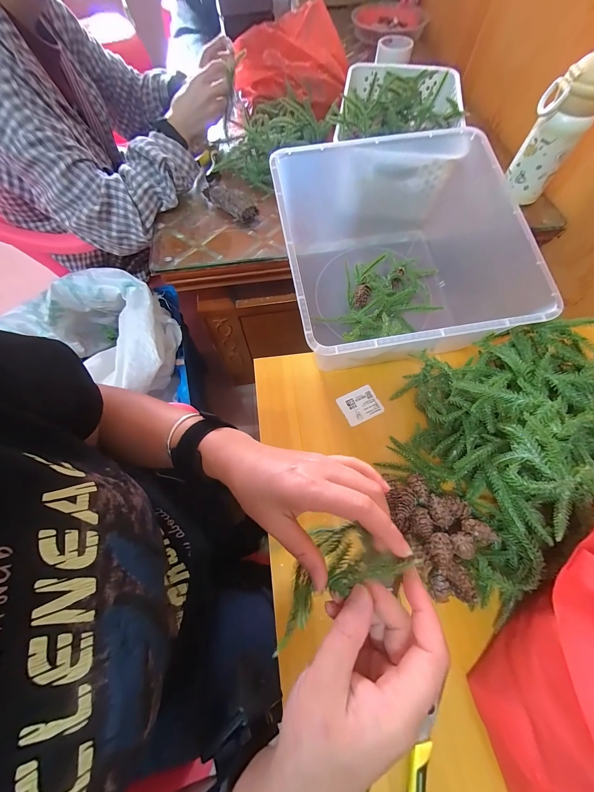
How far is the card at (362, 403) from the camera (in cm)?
41.5
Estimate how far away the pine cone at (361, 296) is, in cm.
44.8
